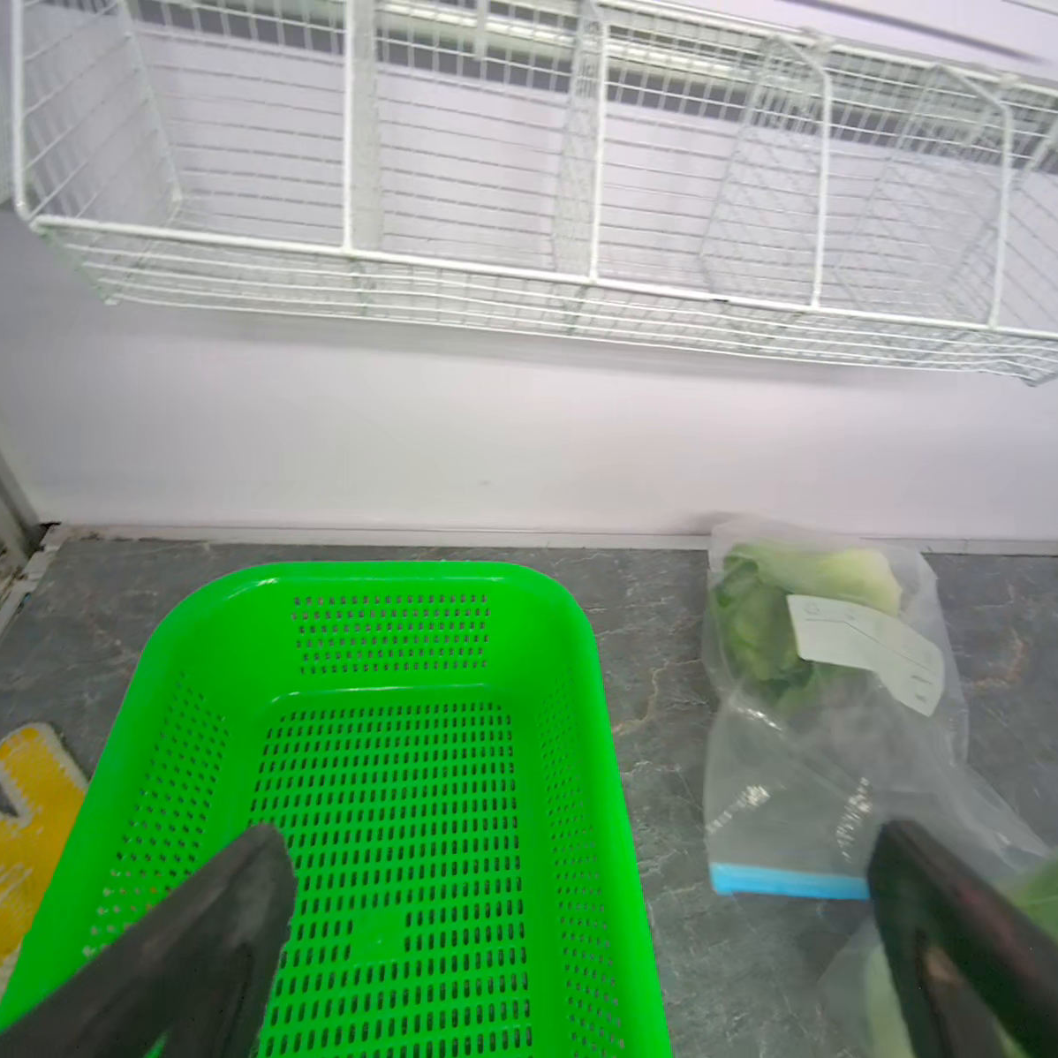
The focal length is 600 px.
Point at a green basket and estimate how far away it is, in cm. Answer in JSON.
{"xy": [376, 708], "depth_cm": 44.0}
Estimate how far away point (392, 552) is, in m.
0.560
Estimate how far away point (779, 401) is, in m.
0.570
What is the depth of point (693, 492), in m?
0.627
